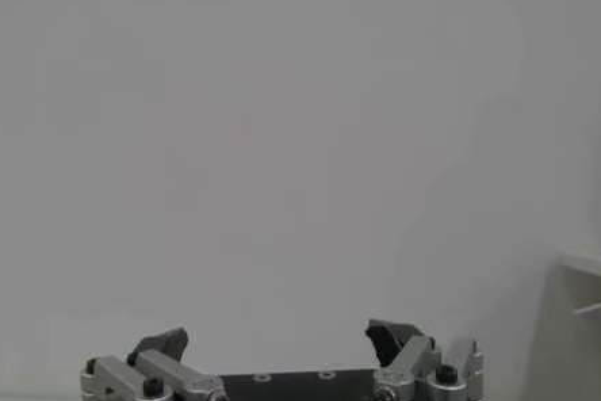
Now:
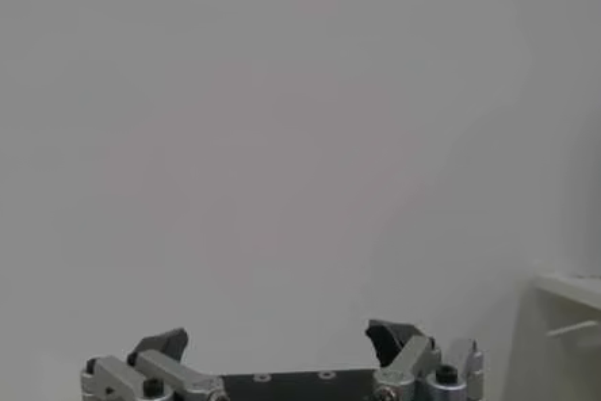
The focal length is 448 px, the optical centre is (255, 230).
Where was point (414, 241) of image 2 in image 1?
[438, 219]
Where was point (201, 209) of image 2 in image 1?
[223, 187]
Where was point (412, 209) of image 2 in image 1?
[436, 186]
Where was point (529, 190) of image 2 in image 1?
[557, 166]
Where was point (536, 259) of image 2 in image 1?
[563, 237]
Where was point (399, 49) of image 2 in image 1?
[424, 23]
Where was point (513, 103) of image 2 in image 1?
[541, 77]
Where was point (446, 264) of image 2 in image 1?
[470, 242]
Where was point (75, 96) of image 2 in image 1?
[96, 75]
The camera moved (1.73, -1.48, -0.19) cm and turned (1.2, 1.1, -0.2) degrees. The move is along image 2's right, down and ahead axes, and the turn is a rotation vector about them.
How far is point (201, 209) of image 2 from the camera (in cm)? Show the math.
Same point in image 1: (223, 187)
Lens distortion: small
With the camera's turn undone = (223, 187) rotated by (-1.2, -1.1, 0.2) degrees = (215, 196)
Disparity in x = 215 - 201 = 14 px
Pixels from centre = 215 - 255 = -40 px
Depth = (focal length * move right - pixels from centre * move ahead) / disparity = (448 * 1.73 - (-40) * (-0.19)) / 14 = (775.04 - 7.6) / 14 = 767.44 / 14 = 54.8 cm
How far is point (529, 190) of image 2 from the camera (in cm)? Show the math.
Same point in image 1: (557, 166)
Lens distortion: small
With the camera's turn undone = (557, 166) rotated by (-1.2, -1.1, 0.2) degrees = (544, 177)
Disparity in x = 544 - 529 = 15 px
Pixels from centre = 544 - 255 = 289 px
Depth = (focal length * move right - pixels from centre * move ahead) / disparity = (448 * 1.73 - 289 * (-0.19)) / 15 = (775.04 - (-54.91)) / 15 = 829.95 / 15 = 55.3 cm
